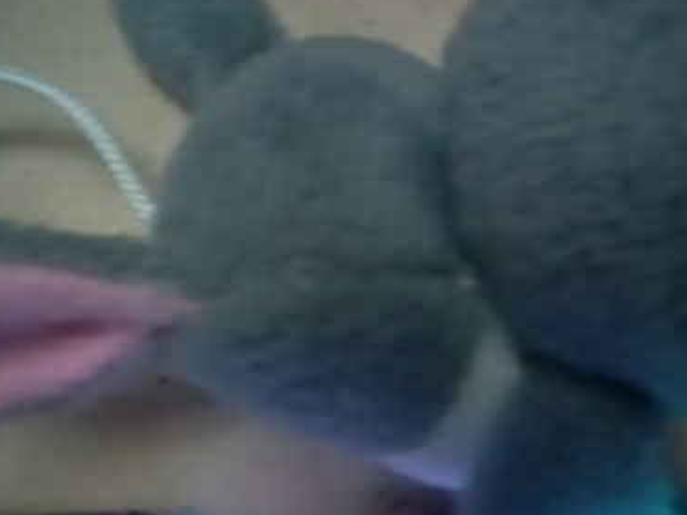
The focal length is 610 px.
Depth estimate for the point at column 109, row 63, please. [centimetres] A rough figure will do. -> Maybe 7 centimetres.
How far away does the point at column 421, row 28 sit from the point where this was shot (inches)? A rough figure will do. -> Somewhere near 3 inches.
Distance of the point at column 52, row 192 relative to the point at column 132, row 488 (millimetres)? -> Estimated: 31 millimetres.
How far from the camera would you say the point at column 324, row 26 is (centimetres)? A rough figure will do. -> 7 centimetres, roughly.
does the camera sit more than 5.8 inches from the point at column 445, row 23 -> no
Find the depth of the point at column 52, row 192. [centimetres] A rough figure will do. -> It's roughly 6 centimetres from the lens.
